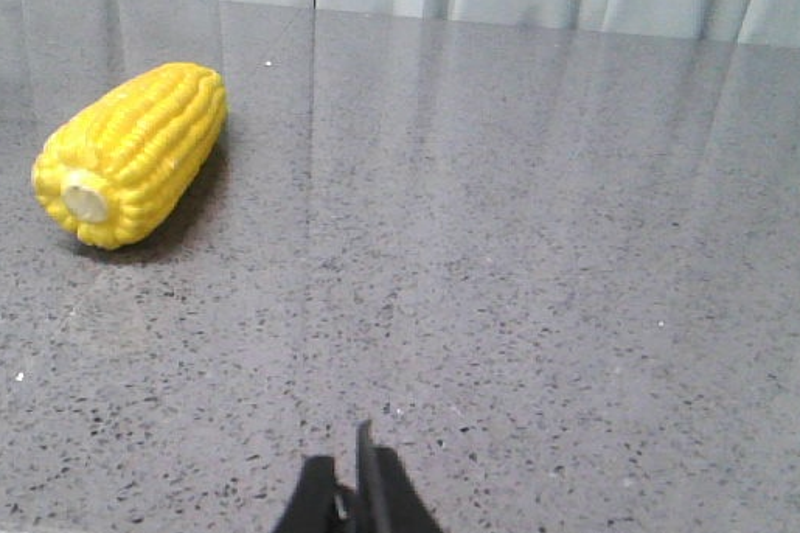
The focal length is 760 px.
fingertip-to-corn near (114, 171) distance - 7.8 inches
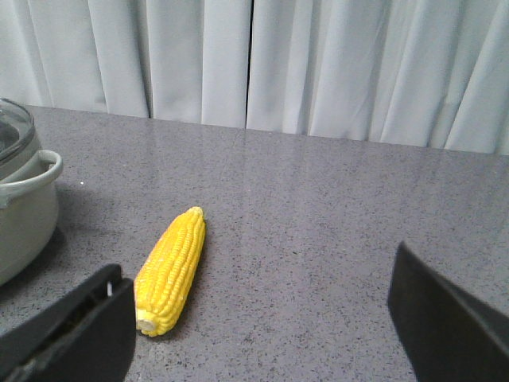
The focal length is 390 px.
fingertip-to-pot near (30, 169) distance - 13.2 inches
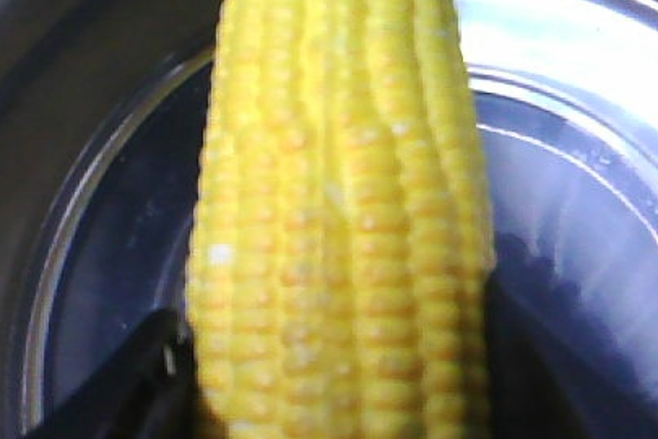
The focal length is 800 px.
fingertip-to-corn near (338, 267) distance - 1.2 inches
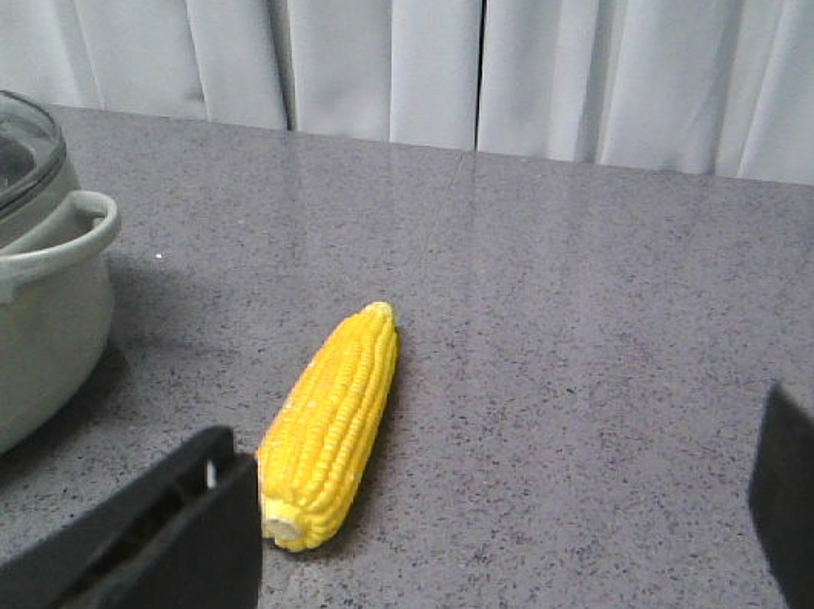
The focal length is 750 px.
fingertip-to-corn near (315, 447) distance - 10.1 inches
